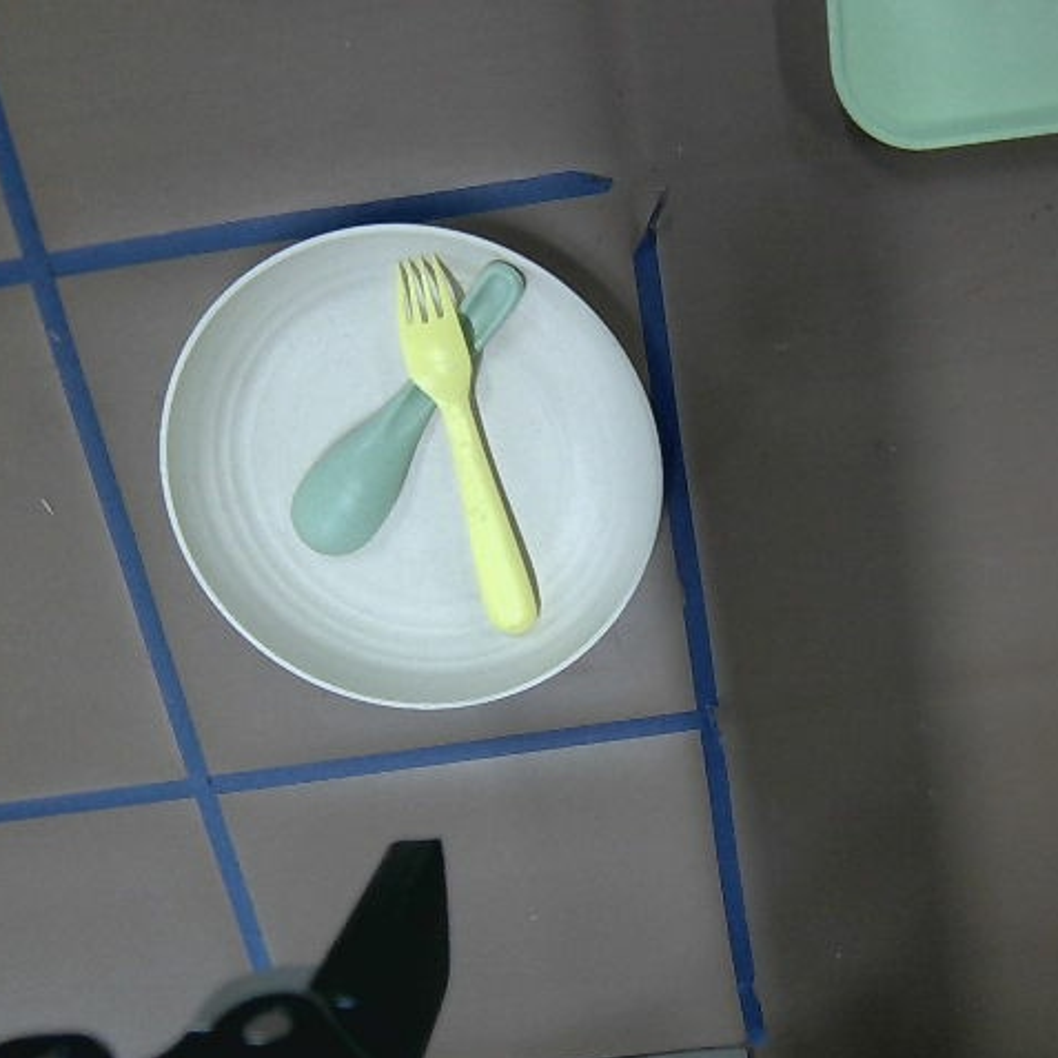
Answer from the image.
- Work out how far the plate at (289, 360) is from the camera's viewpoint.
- Around 16.8 inches.
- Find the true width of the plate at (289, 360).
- Around 7.9 inches.
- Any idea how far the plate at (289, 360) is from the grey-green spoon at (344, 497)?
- Around 2.4 inches.
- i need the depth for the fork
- Around 16.0 inches.
